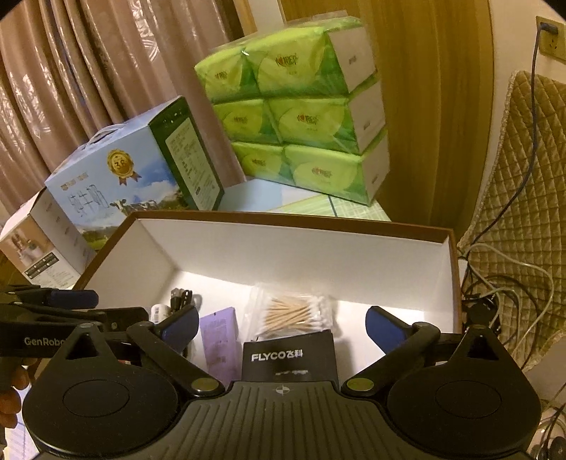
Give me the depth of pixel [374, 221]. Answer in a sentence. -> Relative to the camera, pixel [374, 221] sits at a depth of 18.3 cm.
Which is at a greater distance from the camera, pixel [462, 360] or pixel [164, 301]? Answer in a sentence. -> As for pixel [462, 360] and pixel [164, 301], the farther away is pixel [164, 301].
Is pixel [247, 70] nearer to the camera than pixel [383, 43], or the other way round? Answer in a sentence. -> Comparing pixel [383, 43] with pixel [247, 70], the nearer to the camera is pixel [247, 70].
